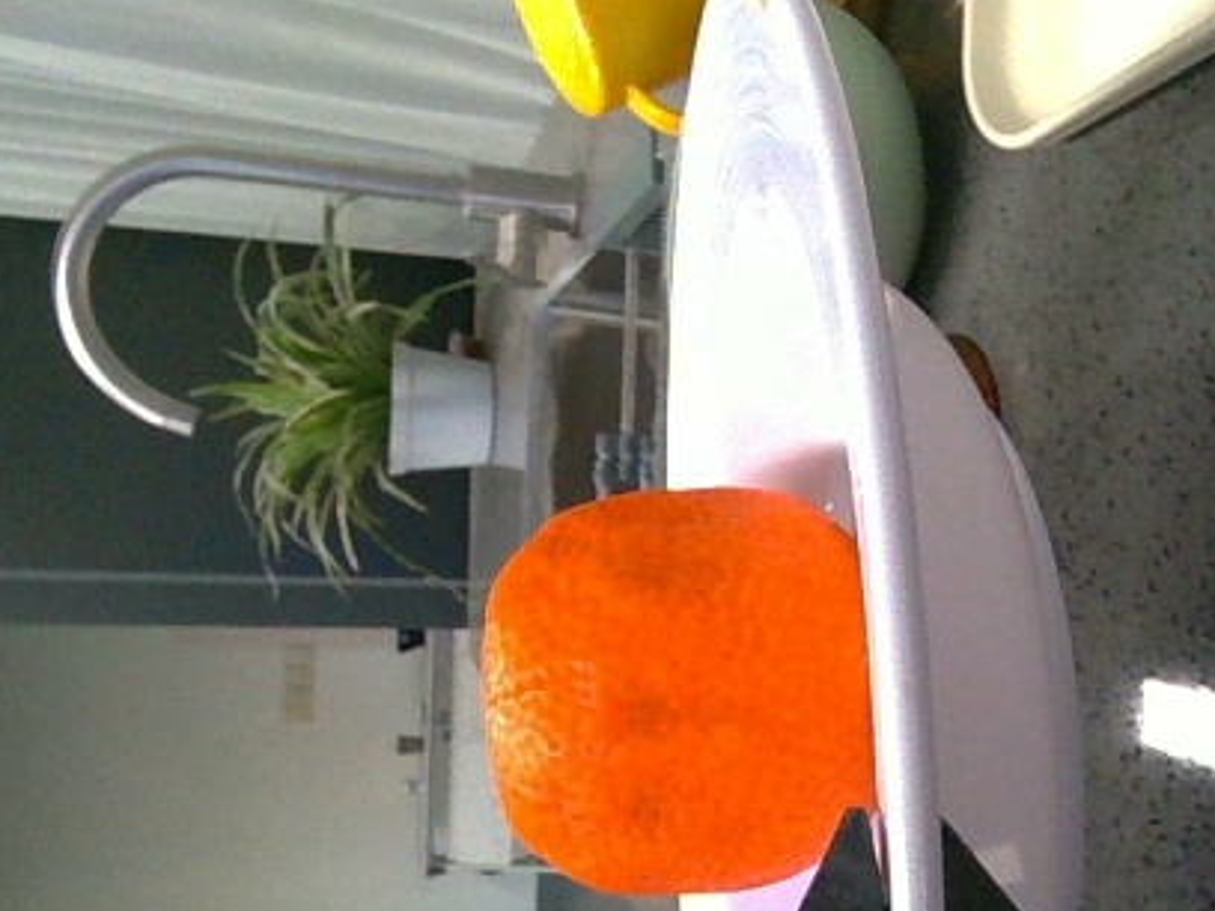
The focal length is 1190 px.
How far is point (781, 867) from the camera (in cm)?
16.2
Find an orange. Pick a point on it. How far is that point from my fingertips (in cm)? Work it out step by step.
Where the fingertips would meet: at (857, 847), depth ~ 10.0 cm
Orange: at (680, 736), depth ~ 15.0 cm
Ahead = object depth - fingertip depth = 15.0 - 10.0 = 5.0 cm
Right of the fingertips ~ -1.8 cm
Down from the fingertips ~ -0.3 cm
Distance = sqrt(ahead**2 + right**2 + down**2) = sqrt(5.0**2 + (-1.8)**2 + (-0.3)**2) = 5.3 cm
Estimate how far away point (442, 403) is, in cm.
175.6
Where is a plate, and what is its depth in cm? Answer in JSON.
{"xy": [990, 721], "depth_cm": 11.7}
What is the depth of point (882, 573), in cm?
8.1
